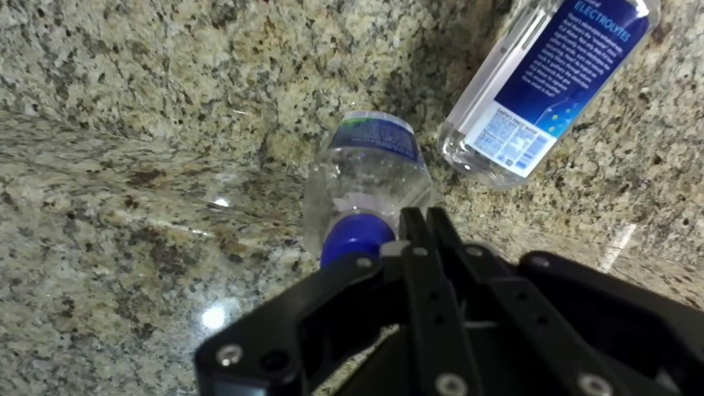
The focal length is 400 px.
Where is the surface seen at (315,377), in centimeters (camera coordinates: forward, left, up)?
(10.3, 1.0, -4.6)

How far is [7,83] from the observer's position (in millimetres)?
319

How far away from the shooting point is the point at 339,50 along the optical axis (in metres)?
0.290

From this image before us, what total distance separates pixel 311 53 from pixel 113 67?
0.502 ft

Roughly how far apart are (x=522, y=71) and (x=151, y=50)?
0.849 ft

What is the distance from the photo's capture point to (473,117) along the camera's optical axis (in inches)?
9.70

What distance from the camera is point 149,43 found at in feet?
0.976

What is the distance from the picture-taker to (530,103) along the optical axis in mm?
232

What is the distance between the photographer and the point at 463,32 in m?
0.279

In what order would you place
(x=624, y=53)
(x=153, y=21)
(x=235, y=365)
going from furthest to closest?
(x=153, y=21), (x=624, y=53), (x=235, y=365)

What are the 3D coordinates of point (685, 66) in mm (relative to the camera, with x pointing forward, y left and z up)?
(277, -227, 91)

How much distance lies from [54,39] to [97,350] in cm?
22.9

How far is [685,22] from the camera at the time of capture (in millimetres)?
266

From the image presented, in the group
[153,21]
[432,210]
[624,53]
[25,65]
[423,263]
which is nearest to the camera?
[423,263]

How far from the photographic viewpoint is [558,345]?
0.079 m

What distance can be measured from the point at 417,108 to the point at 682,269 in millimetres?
259

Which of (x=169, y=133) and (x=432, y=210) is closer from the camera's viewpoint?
(x=432, y=210)

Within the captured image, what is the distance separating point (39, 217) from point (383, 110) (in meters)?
0.229

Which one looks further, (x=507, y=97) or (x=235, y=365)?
(x=507, y=97)

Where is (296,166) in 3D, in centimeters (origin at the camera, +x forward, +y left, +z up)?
(33.2, 4.8, 2.6)

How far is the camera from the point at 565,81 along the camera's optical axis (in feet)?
0.736

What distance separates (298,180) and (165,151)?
109mm
